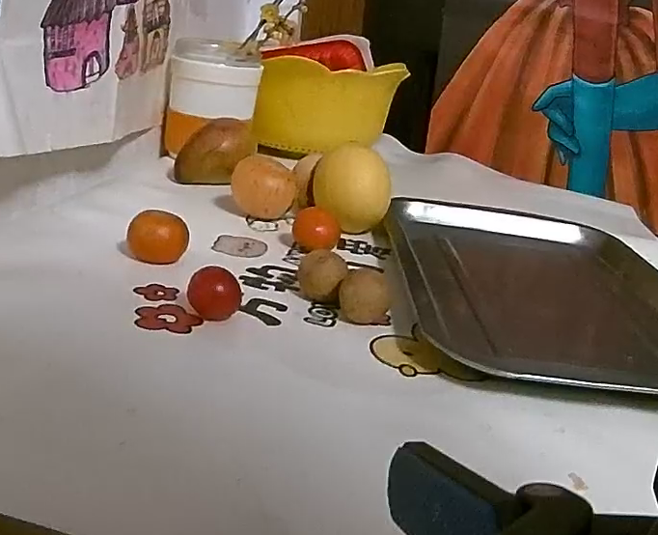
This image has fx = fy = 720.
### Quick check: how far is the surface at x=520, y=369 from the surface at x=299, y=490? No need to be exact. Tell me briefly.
~13 cm

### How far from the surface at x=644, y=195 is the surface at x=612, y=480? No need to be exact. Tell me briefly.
I get 95 cm.

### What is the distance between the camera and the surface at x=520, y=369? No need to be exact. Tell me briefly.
31 cm.

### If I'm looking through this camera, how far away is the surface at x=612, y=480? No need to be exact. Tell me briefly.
25 cm from the camera.

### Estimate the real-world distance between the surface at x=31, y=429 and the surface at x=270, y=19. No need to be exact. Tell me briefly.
roughly 51 cm

